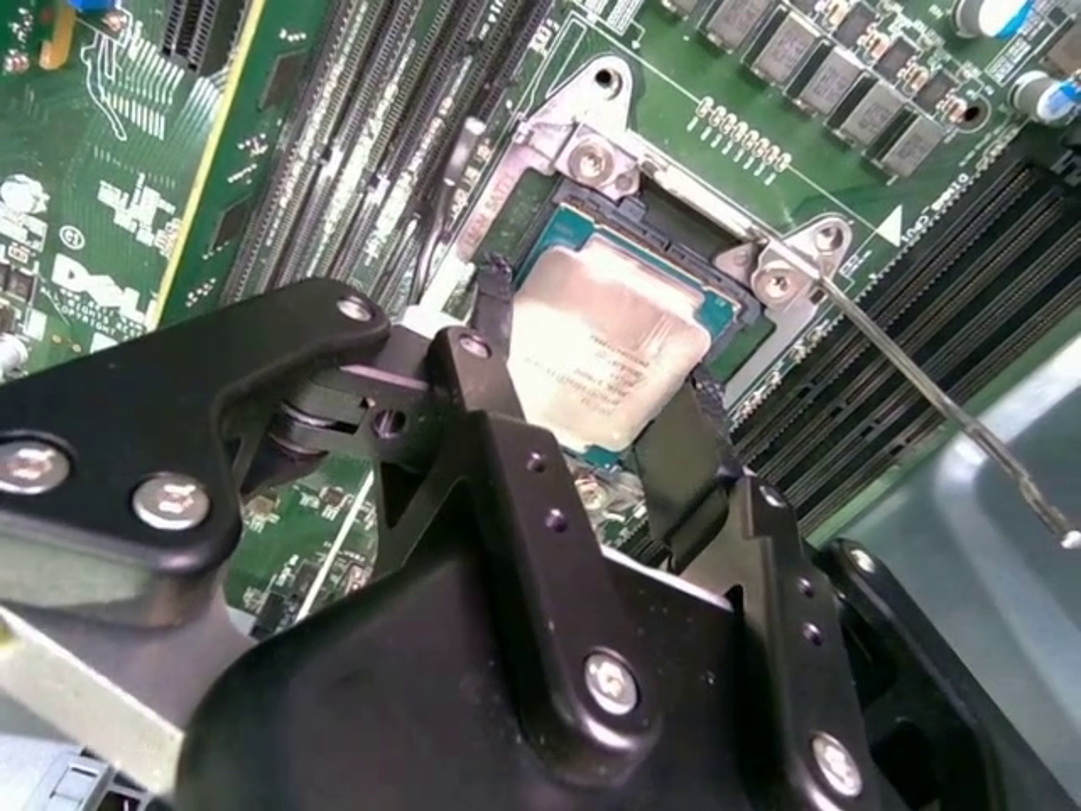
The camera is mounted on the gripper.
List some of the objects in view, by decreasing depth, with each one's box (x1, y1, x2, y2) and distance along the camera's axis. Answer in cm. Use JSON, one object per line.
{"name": "metal CPU socket", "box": [508, 208, 735, 454], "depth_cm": 14.3}
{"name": "green motherboard", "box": [0, 0, 1081, 630], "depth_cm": 13.9}
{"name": "black RAM slot", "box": [735, 142, 1081, 532], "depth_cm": 13.8}
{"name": "metal lever", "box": [409, 117, 486, 304], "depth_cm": 12.9}
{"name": "cylindrical capacitor", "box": [1010, 71, 1081, 125], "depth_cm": 11.6}

